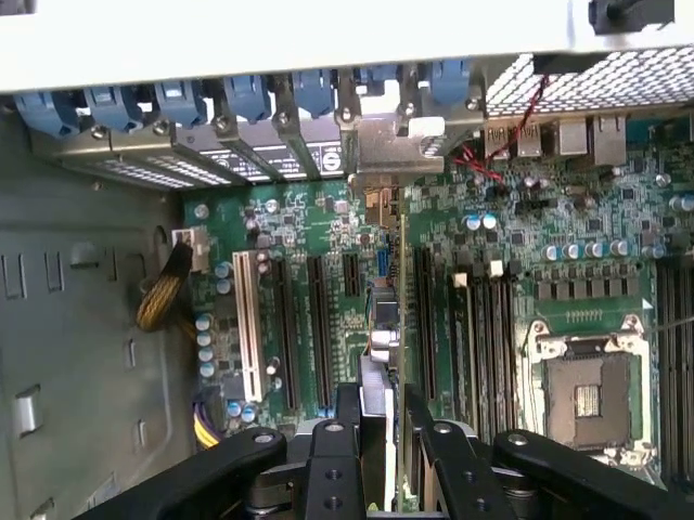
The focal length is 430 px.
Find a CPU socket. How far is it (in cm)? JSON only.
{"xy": [586, 395], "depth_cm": 25.4}
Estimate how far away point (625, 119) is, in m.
0.215
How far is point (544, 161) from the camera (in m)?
0.239
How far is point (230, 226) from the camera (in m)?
0.250
